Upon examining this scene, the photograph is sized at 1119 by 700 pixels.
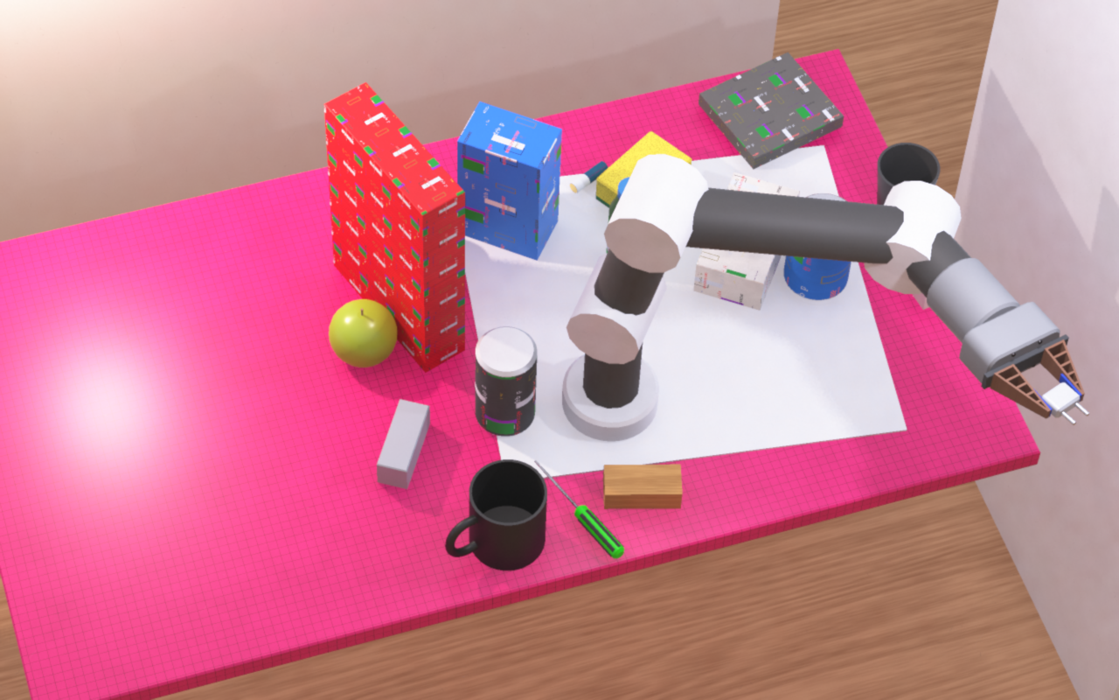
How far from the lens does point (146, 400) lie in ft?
10.384

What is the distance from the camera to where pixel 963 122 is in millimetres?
4431

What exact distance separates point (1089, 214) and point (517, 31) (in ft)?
2.440

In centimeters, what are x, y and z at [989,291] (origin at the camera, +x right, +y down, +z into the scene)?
(43.7, -5.9, 292.6)

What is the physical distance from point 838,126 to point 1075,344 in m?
0.429

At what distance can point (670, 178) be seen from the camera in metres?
2.857

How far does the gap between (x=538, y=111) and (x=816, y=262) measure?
0.650 meters

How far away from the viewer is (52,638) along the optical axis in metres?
2.988

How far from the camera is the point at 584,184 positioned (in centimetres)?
334.2

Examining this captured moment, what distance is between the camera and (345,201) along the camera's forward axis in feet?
10.305

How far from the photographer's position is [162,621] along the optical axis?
300.3cm

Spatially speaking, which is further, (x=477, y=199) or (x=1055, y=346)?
(x=477, y=199)

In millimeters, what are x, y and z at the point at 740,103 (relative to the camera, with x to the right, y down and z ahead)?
(214, -291, 3406)

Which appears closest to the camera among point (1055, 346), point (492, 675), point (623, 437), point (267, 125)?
point (1055, 346)

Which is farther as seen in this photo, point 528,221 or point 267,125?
point 267,125

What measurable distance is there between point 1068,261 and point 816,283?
439 millimetres

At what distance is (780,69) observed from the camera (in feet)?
11.281
